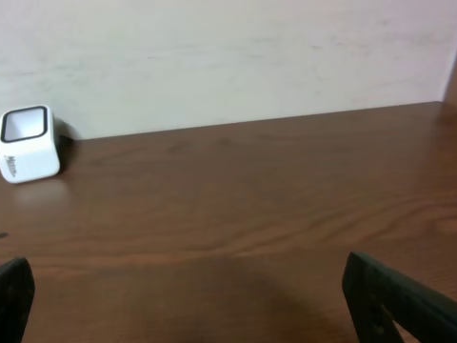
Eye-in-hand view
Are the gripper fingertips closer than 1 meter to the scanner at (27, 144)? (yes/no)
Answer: Yes.
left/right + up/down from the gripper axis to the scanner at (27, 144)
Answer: 23.9 cm left, 8.7 cm down.
